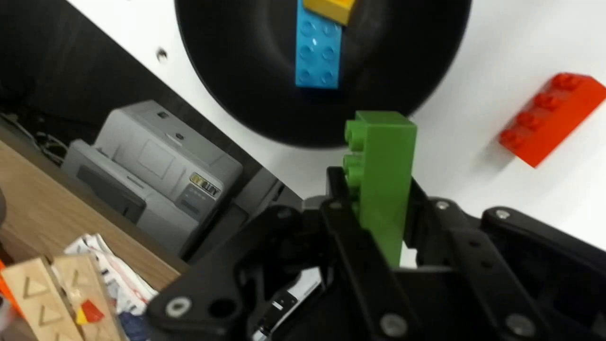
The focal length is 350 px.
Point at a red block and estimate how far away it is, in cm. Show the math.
Position in the image: (554, 118)
Edge pixels: (533, 96), (570, 133)
Size in pixels = √((570 - 533)² + (133 - 96)²) = 52 px
True size ≈ 3.7 cm
Distance = focal length × true size / size in pixels = 350 × 3.7 / 52 = 24.9 cm
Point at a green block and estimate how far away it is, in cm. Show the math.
Position in the image: (388, 165)
Edge pixels: (347, 184), (409, 191)
Size in pixels = √((409 - 347)² + (191 - 184)²) = 62 px
True size ≈ 2.6 cm
Distance = focal length × true size / size in pixels = 350 × 2.6 / 62 = 14.7 cm
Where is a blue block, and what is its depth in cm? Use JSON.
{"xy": [317, 54], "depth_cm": 24.8}
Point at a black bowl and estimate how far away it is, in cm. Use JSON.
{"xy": [392, 67], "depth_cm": 24.4}
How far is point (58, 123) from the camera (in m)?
1.248
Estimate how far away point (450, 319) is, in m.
0.079
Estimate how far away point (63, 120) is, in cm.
124.1
